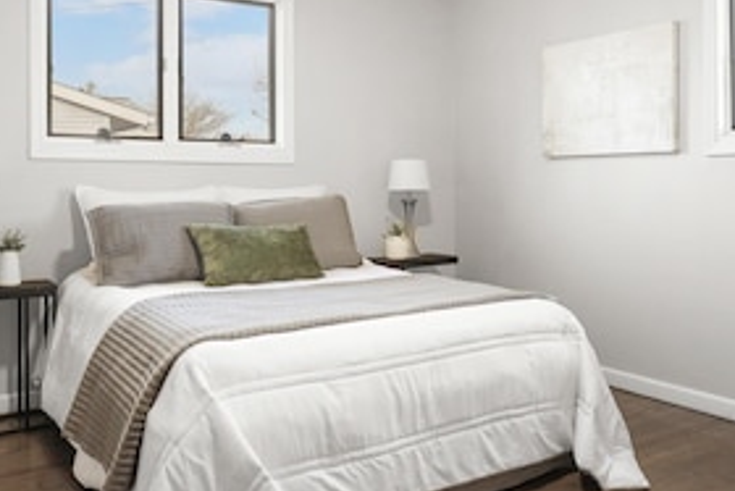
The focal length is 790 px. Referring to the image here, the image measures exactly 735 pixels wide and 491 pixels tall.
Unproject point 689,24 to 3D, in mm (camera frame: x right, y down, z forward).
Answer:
(1544, -1058, 3544)

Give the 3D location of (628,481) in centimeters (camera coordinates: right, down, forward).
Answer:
(94, 84, 279)

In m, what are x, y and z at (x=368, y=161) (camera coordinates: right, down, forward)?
(0.03, -0.54, 5.02)

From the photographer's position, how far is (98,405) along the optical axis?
2807 mm

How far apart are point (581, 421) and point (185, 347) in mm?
1382

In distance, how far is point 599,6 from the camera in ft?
13.3

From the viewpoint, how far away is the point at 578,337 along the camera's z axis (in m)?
2.92

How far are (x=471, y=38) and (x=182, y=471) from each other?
11.9 ft

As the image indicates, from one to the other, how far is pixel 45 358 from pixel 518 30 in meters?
3.10

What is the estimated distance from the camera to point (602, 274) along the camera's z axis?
164 inches

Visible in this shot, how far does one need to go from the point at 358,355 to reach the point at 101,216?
174cm

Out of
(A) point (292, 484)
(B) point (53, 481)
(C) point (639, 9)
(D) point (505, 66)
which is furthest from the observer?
(D) point (505, 66)

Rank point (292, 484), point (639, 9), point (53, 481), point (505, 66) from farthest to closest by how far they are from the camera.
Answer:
point (505, 66) → point (639, 9) → point (53, 481) → point (292, 484)

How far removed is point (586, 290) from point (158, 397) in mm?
2581

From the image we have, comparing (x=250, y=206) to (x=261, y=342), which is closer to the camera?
(x=261, y=342)

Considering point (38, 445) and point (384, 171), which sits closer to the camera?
point (38, 445)

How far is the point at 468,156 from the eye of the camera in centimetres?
520

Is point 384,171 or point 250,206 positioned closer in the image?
point 250,206

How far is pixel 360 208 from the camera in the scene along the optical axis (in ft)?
16.5

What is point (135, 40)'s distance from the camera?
4.36 m

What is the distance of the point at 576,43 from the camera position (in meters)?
4.19

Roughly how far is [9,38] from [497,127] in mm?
2690

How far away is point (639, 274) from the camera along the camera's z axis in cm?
394
